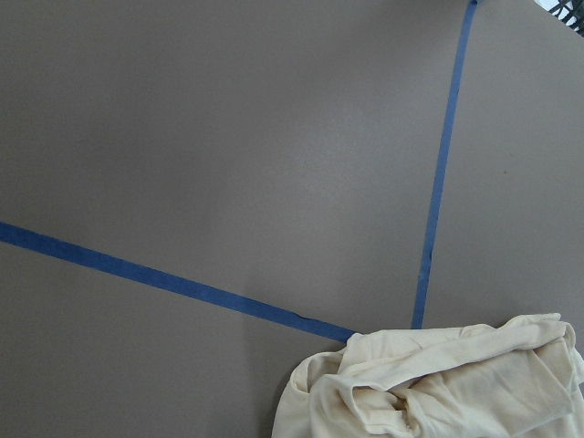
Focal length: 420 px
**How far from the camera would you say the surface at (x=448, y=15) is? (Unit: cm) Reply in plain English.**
The image puts the surface at (x=448, y=15) at a depth of 40.0 centimeters.

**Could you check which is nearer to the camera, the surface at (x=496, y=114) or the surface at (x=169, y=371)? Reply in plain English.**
Between the surface at (x=496, y=114) and the surface at (x=169, y=371), the one that comes first in depth is the surface at (x=169, y=371).

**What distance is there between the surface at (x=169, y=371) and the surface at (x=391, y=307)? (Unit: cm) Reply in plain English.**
The distance from the surface at (x=169, y=371) to the surface at (x=391, y=307) is 16.6 centimeters.

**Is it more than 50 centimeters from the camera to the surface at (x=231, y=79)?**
no

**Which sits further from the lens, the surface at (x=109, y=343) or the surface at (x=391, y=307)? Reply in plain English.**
Of the surface at (x=391, y=307) and the surface at (x=109, y=343), the one sitting further away is the surface at (x=391, y=307).

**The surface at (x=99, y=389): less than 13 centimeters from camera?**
no

